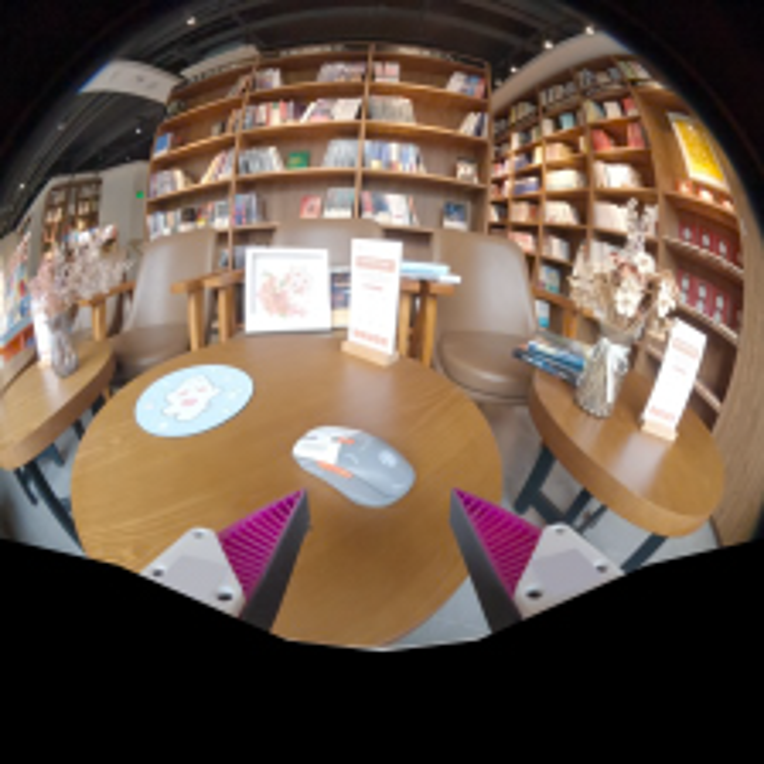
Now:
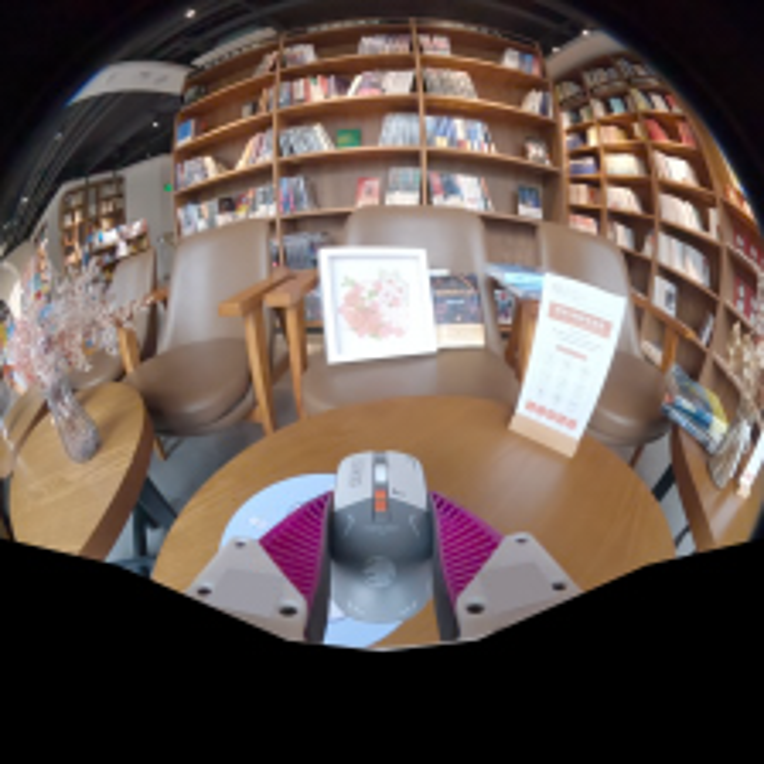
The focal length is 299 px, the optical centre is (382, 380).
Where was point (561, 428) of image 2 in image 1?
[376, 345]
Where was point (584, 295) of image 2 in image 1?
[375, 246]
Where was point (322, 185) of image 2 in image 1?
[271, 202]
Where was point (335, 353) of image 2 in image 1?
[251, 325]
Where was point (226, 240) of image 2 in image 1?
[183, 243]
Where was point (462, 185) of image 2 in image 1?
[390, 203]
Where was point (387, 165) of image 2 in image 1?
[328, 185]
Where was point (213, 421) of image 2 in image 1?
hidden
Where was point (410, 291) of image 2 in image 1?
[313, 282]
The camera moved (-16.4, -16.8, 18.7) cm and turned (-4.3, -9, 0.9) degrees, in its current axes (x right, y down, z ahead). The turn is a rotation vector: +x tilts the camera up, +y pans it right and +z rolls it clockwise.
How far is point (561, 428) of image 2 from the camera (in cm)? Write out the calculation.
Same point in image 1: (376, 345)
Lens distortion: too large to triangulate
Depth ≈ 34.5 cm
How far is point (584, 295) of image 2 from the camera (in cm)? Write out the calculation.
Same point in image 1: (375, 246)
Lens distortion: too large to triangulate
Depth ≈ 26.1 cm
